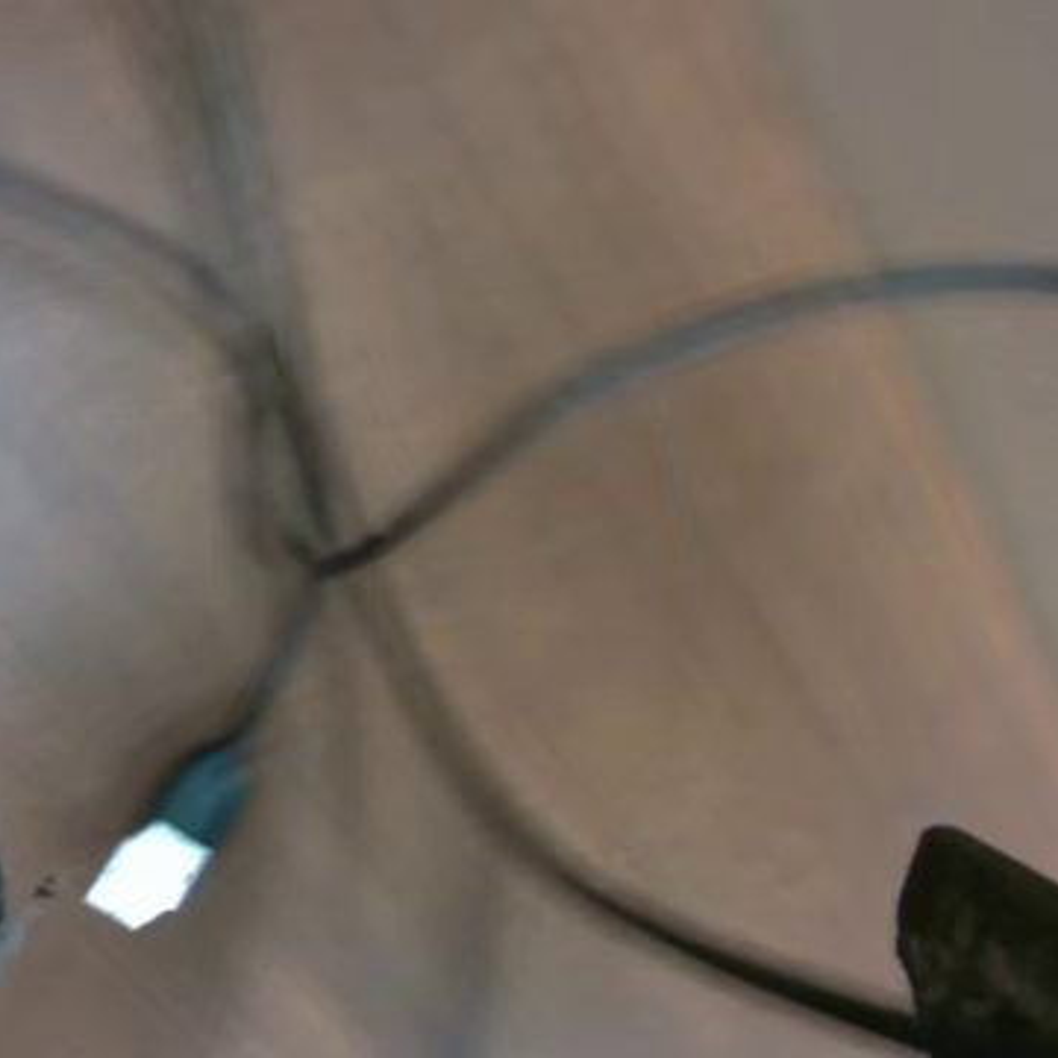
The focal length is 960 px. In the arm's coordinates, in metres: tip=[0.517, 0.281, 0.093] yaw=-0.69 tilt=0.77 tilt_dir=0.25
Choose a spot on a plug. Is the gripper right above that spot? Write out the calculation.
Plug: pixel (157, 862)
Going straight down, the gripper lands at: (190, 769)
Offset right in the image ≈ -0.005 m
Offset up in the image ≈ -0.017 m
Image right, in the arm's axes = (cos(yaw), sin(yaw)) = (cos(-0.69), sin(-0.69)) = (0.771, -0.637)
Image up, in the arm's axes = (-sin(yaw), cos(yaw)) = (0.637, 0.771)
Move = offset right × image right + offset up × image up = -0.005 × (0.771, -0.637) + (-0.017) × (0.637, 0.771) = (-0.015, -0.010) m
Goal = tip + move = (0.517, 0.281) + (-0.015, -0.010) = (0.502, 0.271) m
Length of the move = √((-0.015)² + (-0.010)²) = 0.018 m
Lined up (within 0.02 m)? 0.018 < 0.02, so yes
